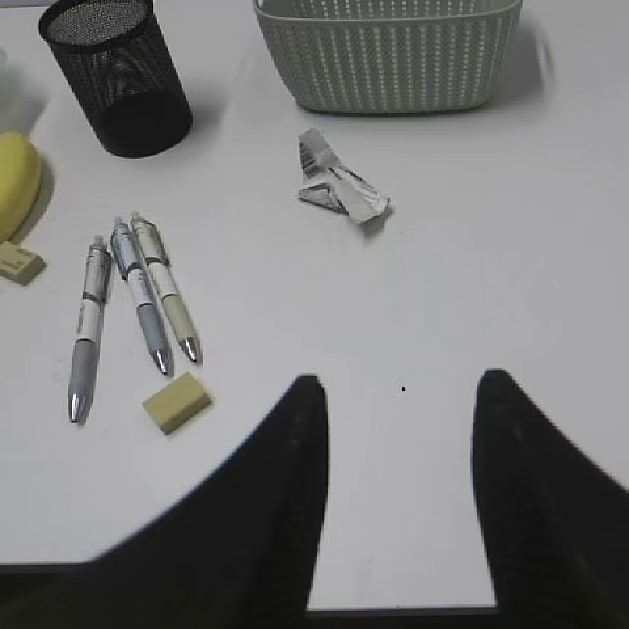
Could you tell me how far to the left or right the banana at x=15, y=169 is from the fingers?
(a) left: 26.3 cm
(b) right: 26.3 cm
a
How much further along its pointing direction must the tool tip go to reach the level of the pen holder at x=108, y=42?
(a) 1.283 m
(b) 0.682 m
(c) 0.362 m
c
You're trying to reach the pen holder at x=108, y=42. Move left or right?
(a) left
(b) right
a
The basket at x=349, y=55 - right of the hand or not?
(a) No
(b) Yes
a
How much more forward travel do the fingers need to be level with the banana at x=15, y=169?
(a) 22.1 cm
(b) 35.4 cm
b
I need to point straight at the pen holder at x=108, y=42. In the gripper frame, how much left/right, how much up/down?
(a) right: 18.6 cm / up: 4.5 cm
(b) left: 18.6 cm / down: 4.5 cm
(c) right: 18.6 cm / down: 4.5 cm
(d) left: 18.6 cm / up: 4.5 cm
d
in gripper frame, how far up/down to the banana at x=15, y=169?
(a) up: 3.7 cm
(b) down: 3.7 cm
b
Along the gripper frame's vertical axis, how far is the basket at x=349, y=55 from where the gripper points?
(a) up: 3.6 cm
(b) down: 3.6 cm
a
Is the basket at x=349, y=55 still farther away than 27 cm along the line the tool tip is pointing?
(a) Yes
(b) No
a
